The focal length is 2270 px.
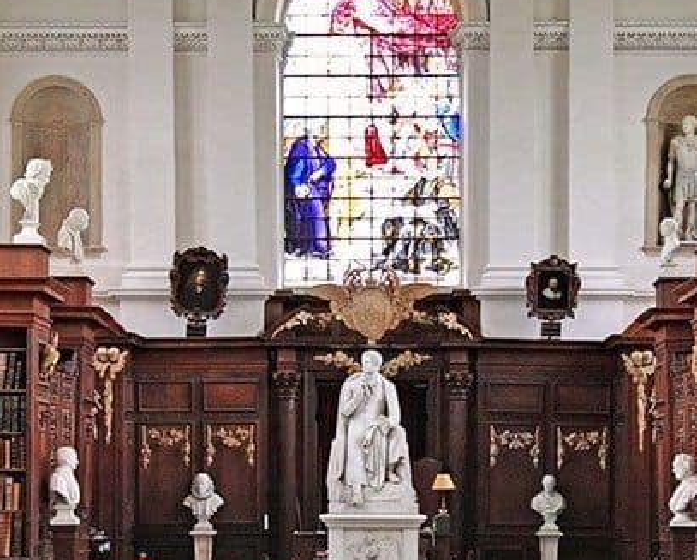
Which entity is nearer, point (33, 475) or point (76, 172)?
point (33, 475)

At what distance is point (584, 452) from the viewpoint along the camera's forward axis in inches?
946

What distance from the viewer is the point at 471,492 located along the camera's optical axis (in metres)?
23.8

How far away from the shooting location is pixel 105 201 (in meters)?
25.6

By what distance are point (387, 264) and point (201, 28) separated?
3455mm

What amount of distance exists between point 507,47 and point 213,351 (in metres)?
4.87

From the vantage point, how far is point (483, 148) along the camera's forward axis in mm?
25701

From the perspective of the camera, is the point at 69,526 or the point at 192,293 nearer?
the point at 69,526

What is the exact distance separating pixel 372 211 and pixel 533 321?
262cm

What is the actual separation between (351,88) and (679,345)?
7.98m

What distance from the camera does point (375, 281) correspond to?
24328 millimetres

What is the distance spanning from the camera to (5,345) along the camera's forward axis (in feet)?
58.6

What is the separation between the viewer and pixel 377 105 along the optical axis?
87.0 feet

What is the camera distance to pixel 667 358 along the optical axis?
64.7 ft

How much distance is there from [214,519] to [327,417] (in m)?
1.76

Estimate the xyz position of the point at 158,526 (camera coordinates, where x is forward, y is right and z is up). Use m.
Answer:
(23.80, -1.99, -2.58)

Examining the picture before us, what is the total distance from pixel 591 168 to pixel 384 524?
26.2 ft

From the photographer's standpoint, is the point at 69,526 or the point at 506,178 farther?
the point at 506,178

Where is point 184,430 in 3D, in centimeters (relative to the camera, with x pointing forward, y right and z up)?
(2399, -174, -159)

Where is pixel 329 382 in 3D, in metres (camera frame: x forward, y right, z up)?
(24.19, -0.20, -1.10)

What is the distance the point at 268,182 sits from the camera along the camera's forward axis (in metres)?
25.7
